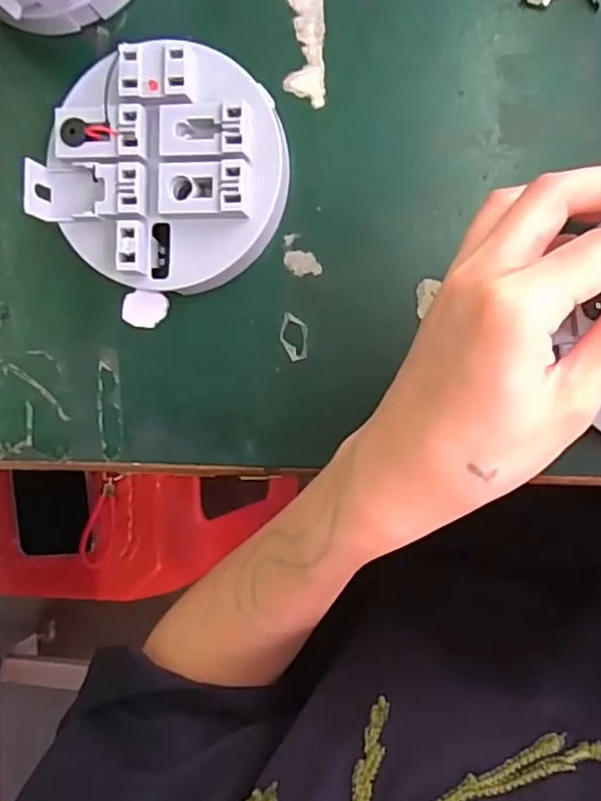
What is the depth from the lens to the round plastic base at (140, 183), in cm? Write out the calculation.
Edges: (23, 167), (289, 167)
Actual size parallel to the image plane ≈ 11.5 cm
Apparent size = 289 − 23 = 266 px
Focal length ≈ 620 px
Depth = focal length × actual size ÷ apparent size = 620 × 11.5 ÷ 266 = 26.8 cm
